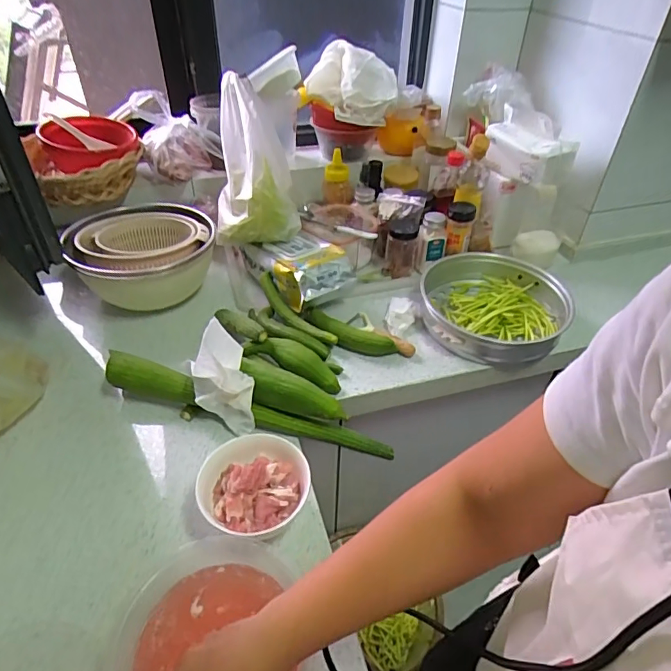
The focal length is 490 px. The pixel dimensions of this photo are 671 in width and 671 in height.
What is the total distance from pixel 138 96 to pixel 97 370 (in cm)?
52.7

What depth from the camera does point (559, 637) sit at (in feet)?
0.89

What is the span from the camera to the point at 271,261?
85.9cm

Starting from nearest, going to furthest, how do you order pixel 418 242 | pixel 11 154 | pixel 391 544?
pixel 391 544, pixel 11 154, pixel 418 242

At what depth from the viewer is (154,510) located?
59.3cm

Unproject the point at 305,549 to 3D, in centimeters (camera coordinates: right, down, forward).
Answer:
(-3.4, 24.7, 56.3)

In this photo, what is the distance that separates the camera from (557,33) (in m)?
0.99

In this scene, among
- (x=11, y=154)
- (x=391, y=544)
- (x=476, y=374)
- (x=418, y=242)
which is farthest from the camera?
(x=418, y=242)

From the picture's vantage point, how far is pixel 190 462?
2.103 ft

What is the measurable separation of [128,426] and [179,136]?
0.63 metres

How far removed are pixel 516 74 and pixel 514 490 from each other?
1.00 m

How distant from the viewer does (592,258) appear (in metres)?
1.06

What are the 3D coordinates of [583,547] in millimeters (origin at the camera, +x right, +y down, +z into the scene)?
(131, 112, 256)

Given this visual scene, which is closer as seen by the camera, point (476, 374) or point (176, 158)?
point (476, 374)

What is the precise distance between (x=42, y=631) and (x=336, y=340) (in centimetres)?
51.9

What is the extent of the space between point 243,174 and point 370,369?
402 millimetres

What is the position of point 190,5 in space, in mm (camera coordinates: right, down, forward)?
(-277, -631, 932)

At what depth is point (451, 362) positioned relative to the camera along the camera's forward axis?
31.87 inches

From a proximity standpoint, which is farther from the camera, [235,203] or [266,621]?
[235,203]

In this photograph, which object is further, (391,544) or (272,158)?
(272,158)

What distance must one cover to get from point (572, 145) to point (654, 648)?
91.6 centimetres

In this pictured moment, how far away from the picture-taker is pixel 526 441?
0.31 meters

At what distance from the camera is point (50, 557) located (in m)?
0.55
